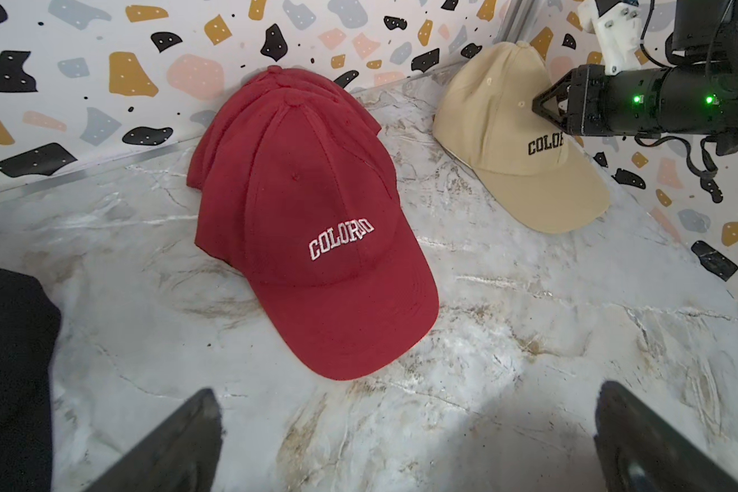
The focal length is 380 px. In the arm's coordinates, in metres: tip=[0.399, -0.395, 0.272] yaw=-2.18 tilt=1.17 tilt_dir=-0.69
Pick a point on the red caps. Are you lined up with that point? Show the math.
Red caps: at (305, 213)
Where the gripper would land if lowered straight down: (344, 482)
Offset right in the picture ≈ -0.055 m
Offset up in the picture ≈ 0.166 m
Picture right, in the arm's axes = (cos(yaw), sin(yaw)) = (cos(-2.18), sin(-2.18)) = (-0.572, -0.820)
Picture up, in the arm's axes = (-sin(yaw), cos(yaw)) = (0.820, -0.572)
Move = offset right × picture right + offset up × picture up = -0.055 × (-0.572, -0.820) + 0.166 × (0.820, -0.572) = (0.168, -0.050) m
New position = tip + move = (0.399, -0.395) + (0.168, -0.050) = (0.567, -0.445) m
Length of the move = √(0.168² + (-0.050)²) = 0.175 m
Lined up (within 0.02 m)? 0.175 ≥ 0.02, so no
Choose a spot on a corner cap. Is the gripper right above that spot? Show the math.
Corner cap: at (502, 120)
Where the gripper would land if lowered straight down: (344, 482)
Offset right in the picture ≈ 0.155 m
Offset up in the picture ≈ 0.337 m
Picture right, in the arm's axes = (cos(yaw), sin(yaw)) = (cos(-2.18), sin(-2.18)) = (-0.572, -0.820)
Picture up, in the arm's axes = (-sin(yaw), cos(yaw)) = (0.820, -0.572)
Move = offset right × picture right + offset up × picture up = 0.155 × (-0.572, -0.820) + 0.337 × (0.820, -0.572) = (0.188, -0.320) m
New position = tip + move = (0.399, -0.395) + (0.188, -0.320) = (0.587, -0.715) m
Length of the move = √(0.188² + (-0.320)²) = 0.371 m
Lined up (within 0.02 m)? 0.371 ≥ 0.02, so no
